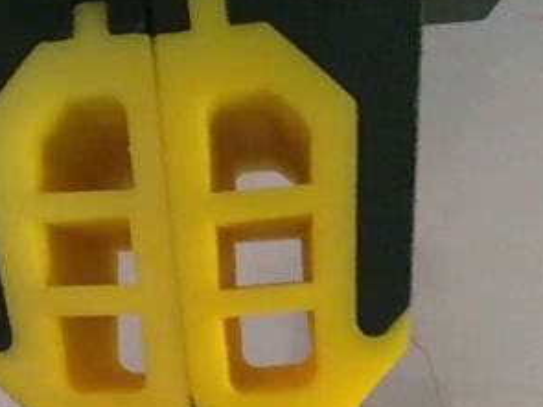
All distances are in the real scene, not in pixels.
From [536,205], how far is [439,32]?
2.88 inches

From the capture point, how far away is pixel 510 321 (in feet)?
0.820

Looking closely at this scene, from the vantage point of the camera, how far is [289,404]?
0.082 meters

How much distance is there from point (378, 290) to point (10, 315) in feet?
0.136

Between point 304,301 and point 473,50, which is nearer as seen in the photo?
point 304,301

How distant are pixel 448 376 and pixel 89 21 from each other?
0.206m

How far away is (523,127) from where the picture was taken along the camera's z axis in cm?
26.6

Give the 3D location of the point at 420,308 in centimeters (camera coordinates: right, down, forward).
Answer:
(5.2, 3.7, 25.6)

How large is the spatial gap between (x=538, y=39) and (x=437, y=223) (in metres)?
0.075

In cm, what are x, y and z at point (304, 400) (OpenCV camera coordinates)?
(0.4, 2.3, 8.2)

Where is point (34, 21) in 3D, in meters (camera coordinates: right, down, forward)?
(-0.024, -0.018, 0.074)

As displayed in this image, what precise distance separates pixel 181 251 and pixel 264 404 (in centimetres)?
2.1

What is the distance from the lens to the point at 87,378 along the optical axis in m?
0.084

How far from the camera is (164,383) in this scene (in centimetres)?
8.2

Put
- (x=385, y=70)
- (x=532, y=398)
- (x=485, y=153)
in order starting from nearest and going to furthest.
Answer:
(x=385, y=70)
(x=532, y=398)
(x=485, y=153)

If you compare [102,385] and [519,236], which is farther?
[519,236]

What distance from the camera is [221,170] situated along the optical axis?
0.081 meters

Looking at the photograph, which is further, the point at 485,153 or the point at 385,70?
the point at 485,153

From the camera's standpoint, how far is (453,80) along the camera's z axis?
27.5 centimetres

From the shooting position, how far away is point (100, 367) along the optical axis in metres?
0.087

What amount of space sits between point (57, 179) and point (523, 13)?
0.236m

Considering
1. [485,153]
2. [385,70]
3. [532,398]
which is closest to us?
[385,70]

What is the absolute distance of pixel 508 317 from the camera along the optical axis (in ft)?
0.821
